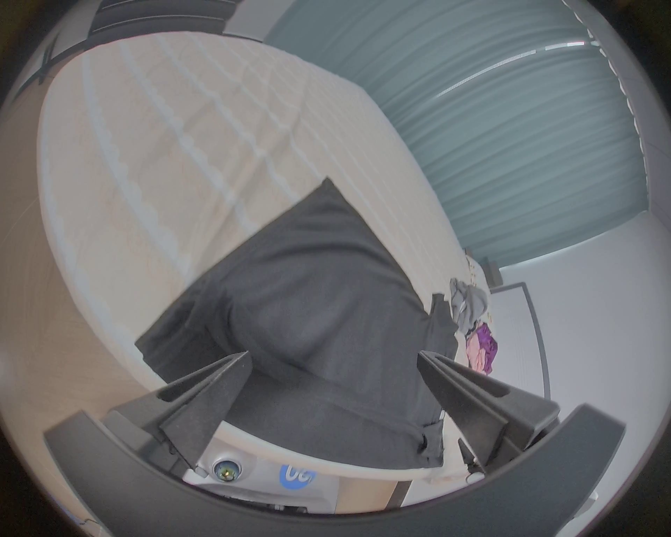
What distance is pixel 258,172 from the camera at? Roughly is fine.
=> 19 centimeters.
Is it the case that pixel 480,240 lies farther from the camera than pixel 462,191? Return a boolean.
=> True
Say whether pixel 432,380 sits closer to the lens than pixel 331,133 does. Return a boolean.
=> True
